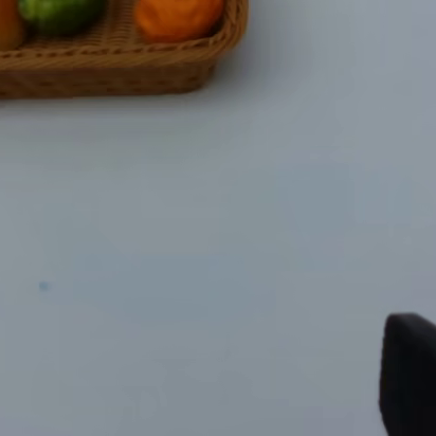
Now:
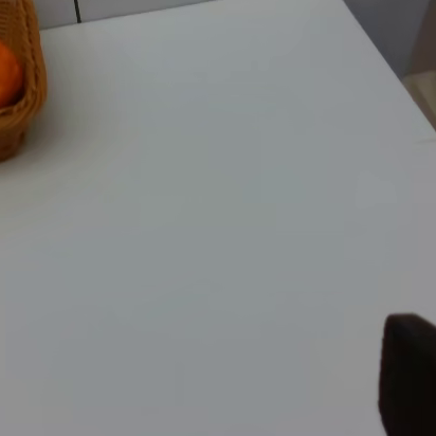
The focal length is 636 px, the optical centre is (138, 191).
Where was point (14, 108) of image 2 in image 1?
[210, 40]
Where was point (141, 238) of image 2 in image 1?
[318, 197]
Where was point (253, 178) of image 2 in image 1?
out of view
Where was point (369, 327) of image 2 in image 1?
out of view
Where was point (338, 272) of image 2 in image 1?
out of view
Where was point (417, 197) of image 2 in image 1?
out of view
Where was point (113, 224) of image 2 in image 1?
[291, 177]
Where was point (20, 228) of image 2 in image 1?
[194, 163]
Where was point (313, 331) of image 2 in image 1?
out of view
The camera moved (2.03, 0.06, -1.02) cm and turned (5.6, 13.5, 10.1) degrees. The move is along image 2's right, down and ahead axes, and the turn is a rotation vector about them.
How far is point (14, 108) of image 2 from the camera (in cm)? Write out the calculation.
In image 1: (210, 40)
Lens distortion: small
Without the rotation = (210, 40) rotated by (-5.6, -13.5, -10.1) degrees = (38, 107)
Parallax in x = 38 - 14 = 24 px
Pixels from centre = 38 - 138 = -100 px
Depth = (focal length * move right - pixels from centre * move ahead) / parallax = (636 * 2.03 - (-100) * (-1.02)) / 24 = (1291.08 - 102) / 24 = 1189.08 / 24 = 49.5 cm
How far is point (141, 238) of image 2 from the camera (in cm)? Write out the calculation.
In image 1: (318, 197)
Lens distortion: small
Without the rotation = (318, 197) rotated by (-5.6, -13.5, -10.1) degrees = (168, 240)
Parallax in x = 168 - 141 = 27 px
Pixels from centre = 168 - 138 = 30 px
Depth = (focal length * move right - pixels from centre * move ahead) / parallax = (636 * 2.03 - 30 * (-1.02)) / 27 = (1291.08 - (-30.6)) / 27 = 1321.68 / 27 = 49.0 cm
